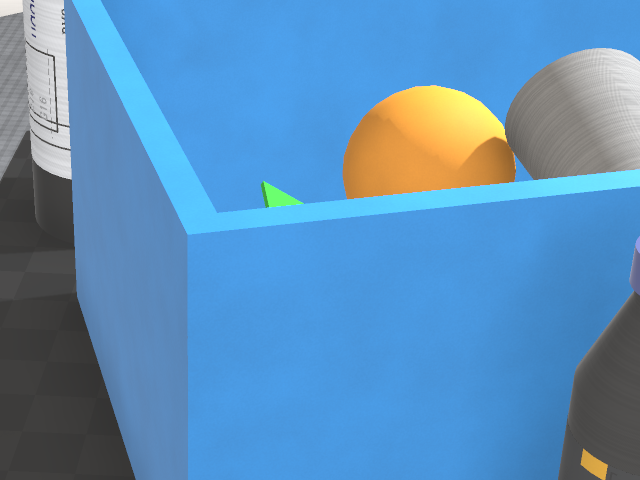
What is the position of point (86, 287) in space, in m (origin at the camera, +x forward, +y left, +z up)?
(0.686, 0.116, -0.023)

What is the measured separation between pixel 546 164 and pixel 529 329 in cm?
11.6

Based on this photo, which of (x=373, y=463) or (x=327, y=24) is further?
(x=327, y=24)

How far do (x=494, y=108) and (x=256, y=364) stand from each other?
31.9 centimetres

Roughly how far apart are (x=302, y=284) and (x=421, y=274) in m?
0.042

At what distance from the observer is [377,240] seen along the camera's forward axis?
45.4 centimetres

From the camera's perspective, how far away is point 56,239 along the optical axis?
0.782 m

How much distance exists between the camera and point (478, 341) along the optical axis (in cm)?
48.7

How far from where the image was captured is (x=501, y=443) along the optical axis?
51.3cm

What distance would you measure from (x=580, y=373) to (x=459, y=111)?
184 mm

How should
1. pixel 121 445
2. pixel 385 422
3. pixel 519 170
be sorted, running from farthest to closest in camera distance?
1. pixel 519 170
2. pixel 121 445
3. pixel 385 422

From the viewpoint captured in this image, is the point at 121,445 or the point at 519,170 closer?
the point at 121,445

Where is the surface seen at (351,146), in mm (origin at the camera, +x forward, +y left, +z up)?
(626, -14, 42)

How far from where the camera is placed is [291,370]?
1.534 feet

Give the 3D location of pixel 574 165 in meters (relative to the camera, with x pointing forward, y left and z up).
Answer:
(0.571, -0.105, 0.031)

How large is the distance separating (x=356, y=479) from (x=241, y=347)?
0.251 feet

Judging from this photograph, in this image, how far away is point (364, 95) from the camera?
71.1cm

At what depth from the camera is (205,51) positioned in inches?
26.49

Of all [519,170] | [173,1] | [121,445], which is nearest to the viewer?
[121,445]

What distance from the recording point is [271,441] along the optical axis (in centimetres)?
47.9

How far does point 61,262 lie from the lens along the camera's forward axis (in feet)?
2.489

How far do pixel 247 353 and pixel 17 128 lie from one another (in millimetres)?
2471
